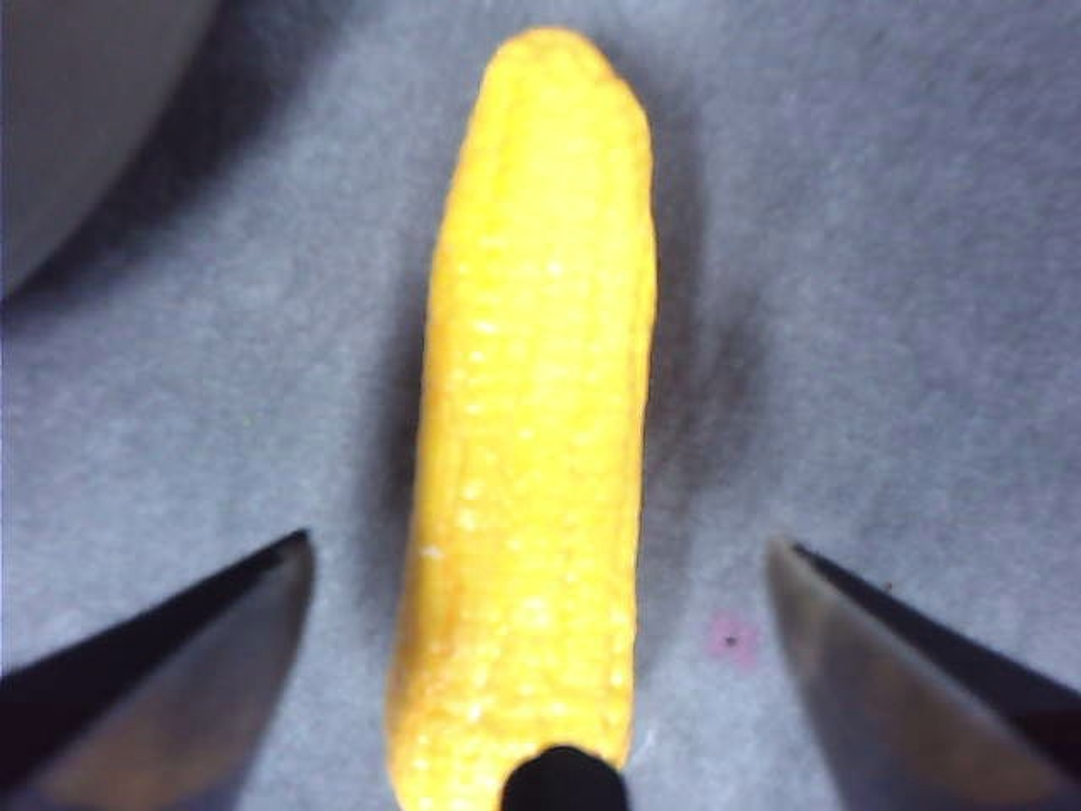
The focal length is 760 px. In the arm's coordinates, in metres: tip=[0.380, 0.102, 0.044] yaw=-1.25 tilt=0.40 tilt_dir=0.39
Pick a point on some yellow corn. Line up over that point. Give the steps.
Yellow corn: at (516, 624)
Going straight down, the gripper lands at: (560, 585)
Error right in the image ~ -0.005 m
Error up in the image ~ -0.003 m
Image right, in the arm's axes = (cos(yaw), sin(yaw)) = (cos(-1.25), sin(-1.25)) = (0.315, -0.949)
Image up, in the arm's axes = (-sin(yaw), cos(yaw)) = (0.949, 0.315)
Move = error right * image right + error up * image up = -0.005 * (0.315, -0.949) + (-0.003) * (0.949, 0.315) = (-0.004, 0.004) m
New position = tip + move = (0.380, 0.102) + (-0.004, 0.004) = (0.376, 0.106) m
Distance to move = sqrt((-0.004)**2 + 0.004**2) = 0.006 m
Lined up before the move (within 0.02 m)? 0.006 < 0.02, so yes
